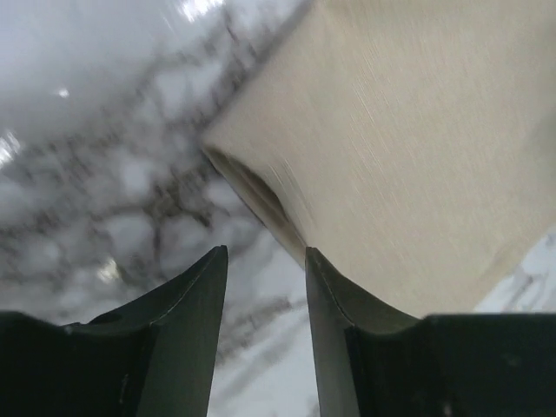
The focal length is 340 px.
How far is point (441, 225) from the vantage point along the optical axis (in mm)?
221

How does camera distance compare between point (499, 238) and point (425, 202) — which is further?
point (499, 238)

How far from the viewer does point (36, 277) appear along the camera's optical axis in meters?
0.13

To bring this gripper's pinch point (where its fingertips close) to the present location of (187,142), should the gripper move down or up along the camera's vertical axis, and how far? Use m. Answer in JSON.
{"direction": "up", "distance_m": 0.047}

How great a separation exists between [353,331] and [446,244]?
0.642 ft

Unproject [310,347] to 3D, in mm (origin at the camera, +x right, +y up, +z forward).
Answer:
(19, -84, 212)

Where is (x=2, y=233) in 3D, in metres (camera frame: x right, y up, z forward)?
(-0.100, -0.007, 0.121)

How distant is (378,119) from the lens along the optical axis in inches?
6.68

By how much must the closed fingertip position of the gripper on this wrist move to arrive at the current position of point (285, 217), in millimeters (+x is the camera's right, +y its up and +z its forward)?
(9, 16, 19)

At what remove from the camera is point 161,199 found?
14.0 cm

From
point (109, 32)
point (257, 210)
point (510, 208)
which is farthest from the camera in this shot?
point (510, 208)

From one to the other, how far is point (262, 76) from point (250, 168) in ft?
0.13

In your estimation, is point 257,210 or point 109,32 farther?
point 257,210

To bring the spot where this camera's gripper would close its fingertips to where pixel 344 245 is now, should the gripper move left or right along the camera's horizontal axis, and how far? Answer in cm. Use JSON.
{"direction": "right", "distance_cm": 4.2}

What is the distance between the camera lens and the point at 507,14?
180 mm

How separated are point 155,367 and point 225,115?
3.97 inches

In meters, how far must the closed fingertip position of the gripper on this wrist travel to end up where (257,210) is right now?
0.02

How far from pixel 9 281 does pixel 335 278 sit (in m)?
0.12

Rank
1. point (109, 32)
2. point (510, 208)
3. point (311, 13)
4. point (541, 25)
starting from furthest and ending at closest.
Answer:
point (510, 208)
point (541, 25)
point (311, 13)
point (109, 32)

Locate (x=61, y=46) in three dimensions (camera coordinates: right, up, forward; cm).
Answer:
(-7.1, 5.4, 10.9)

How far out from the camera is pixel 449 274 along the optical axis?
0.24 metres

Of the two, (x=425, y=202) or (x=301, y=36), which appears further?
(x=425, y=202)

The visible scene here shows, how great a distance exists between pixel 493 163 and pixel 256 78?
0.17 metres

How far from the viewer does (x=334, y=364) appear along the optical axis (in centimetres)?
7.6

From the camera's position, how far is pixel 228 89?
135 millimetres

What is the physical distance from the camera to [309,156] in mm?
161

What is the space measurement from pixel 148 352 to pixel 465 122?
0.20 m
